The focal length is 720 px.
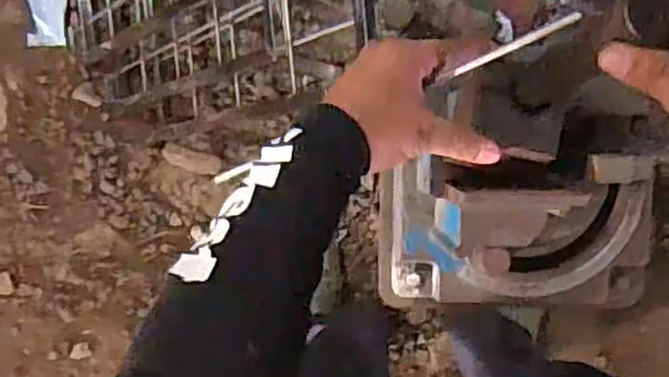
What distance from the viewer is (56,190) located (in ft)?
4.37

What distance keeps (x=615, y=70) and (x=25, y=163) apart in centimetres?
118.7

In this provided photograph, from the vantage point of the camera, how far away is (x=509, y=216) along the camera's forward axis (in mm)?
581

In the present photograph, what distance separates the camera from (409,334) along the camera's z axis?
1360 millimetres

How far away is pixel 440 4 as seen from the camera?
73.9cm

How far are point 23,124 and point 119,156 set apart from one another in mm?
186

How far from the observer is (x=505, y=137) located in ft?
1.74

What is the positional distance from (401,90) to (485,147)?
0.08m

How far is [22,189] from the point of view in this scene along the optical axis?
1334 millimetres

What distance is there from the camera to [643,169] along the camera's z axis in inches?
28.36

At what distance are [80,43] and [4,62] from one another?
0.15 m

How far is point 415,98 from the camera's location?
494 millimetres

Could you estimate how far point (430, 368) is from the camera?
1357 mm

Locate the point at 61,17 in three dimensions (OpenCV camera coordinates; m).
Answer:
(-0.479, -0.300, 1.289)

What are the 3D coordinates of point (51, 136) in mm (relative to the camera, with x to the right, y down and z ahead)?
(-515, -93, 1327)

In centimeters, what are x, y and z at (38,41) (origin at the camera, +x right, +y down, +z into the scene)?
(-52.6, -26.1, 130.3)

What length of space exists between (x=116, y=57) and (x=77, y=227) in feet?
1.04
